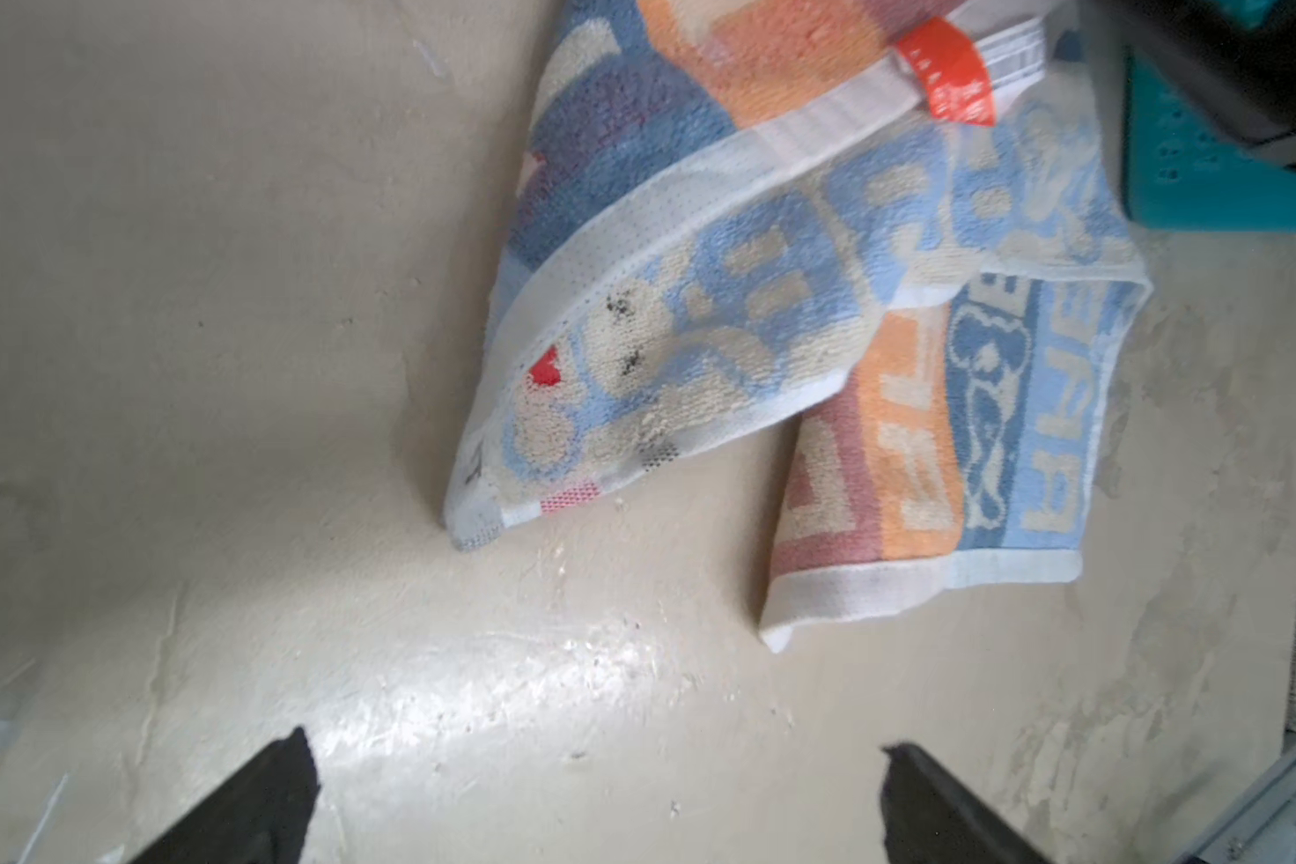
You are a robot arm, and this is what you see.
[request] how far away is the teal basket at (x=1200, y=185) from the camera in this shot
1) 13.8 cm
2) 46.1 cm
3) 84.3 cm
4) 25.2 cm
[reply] 4)
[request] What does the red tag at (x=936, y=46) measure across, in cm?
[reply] 1.6 cm
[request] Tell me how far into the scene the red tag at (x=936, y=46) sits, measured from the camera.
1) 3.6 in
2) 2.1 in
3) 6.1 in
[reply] 3)
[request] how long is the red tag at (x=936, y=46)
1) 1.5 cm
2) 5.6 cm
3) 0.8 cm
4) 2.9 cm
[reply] 4)
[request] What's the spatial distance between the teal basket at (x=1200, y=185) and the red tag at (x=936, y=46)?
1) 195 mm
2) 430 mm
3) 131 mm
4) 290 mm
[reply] 1)
